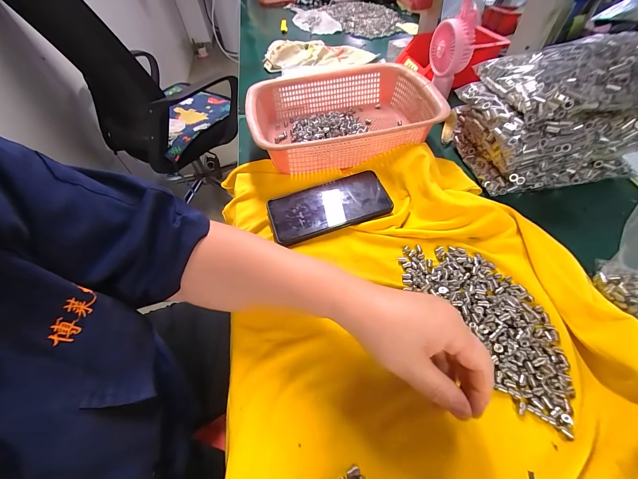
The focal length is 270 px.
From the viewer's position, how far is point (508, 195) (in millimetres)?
399

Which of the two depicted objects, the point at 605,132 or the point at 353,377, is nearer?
the point at 353,377

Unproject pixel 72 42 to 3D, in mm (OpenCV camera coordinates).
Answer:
(-763, -610, 838)

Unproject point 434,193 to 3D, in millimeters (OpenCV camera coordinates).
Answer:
(153, -60, 358)

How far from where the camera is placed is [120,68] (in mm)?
840

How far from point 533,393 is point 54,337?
1.200ft

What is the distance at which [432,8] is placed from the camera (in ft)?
1.76

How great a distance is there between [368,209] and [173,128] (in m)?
1.11

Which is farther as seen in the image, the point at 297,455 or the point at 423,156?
the point at 423,156

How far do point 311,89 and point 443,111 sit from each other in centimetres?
24.6

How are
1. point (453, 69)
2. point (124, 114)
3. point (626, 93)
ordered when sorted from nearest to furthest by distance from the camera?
point (626, 93) → point (453, 69) → point (124, 114)

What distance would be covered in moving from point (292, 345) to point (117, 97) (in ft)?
4.42

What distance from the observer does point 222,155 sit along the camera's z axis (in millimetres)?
1208

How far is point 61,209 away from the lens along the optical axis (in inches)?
6.91

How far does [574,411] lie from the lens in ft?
0.76

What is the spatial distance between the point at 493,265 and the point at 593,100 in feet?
0.69

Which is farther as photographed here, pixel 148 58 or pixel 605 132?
pixel 148 58

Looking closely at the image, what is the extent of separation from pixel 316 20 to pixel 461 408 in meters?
1.16

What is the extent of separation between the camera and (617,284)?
27.3 cm

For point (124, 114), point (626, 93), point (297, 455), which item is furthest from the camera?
point (124, 114)

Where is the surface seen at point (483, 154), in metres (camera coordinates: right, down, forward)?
(0.244, -0.125, 0.398)

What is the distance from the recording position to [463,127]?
424mm

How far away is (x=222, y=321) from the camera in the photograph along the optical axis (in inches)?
16.88
